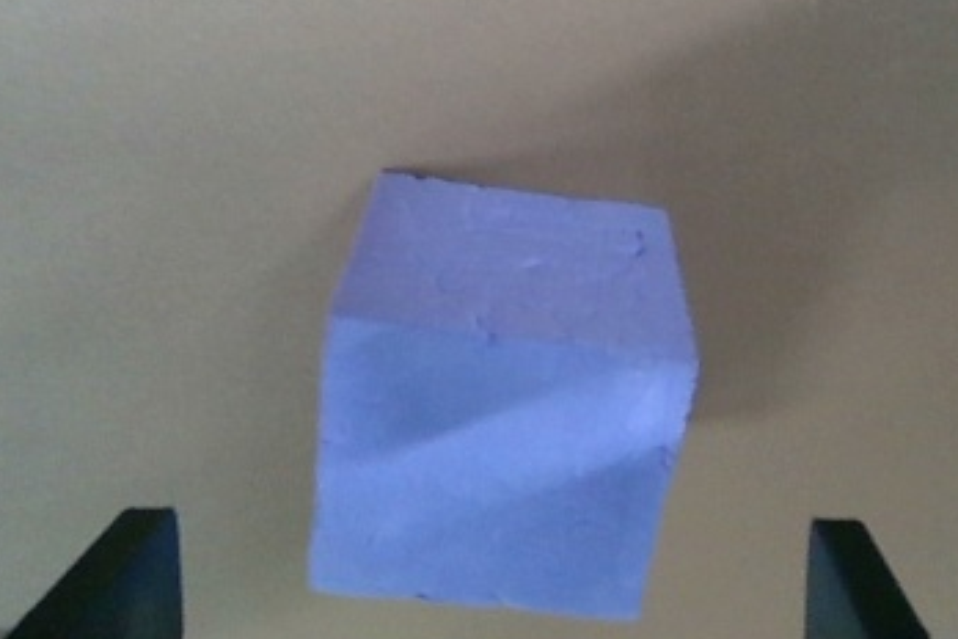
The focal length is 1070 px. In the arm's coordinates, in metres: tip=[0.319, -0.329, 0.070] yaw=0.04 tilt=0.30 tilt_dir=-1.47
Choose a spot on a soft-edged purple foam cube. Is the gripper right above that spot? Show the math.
Soft-edged purple foam cube: pixel (496, 392)
Where the gripper would land: (499, 482)
Offset right in the image ~ 0.000 m
Offset up in the image ~ 0.019 m
Image right, in the arm's axes = (cos(yaw), sin(yaw)) = (cos(0.04), sin(0.04)) = (0.999, 0.040)
Image up, in the arm's axes = (-sin(yaw), cos(yaw)) = (-0.040, 0.999)
Move = offset right * image right + offset up * image up = 0.000 * (0.999, 0.040) + 0.019 * (-0.040, 0.999) = (-0.001, 0.019) m
New position = tip + move = (0.319, -0.329) + (-0.001, 0.019) = (0.318, -0.310) m
Distance to move = sqrt((-0.001)**2 + 0.019**2) = 0.019 m
Lined up (within 0.02 m)? 0.019 < 0.02, so yes
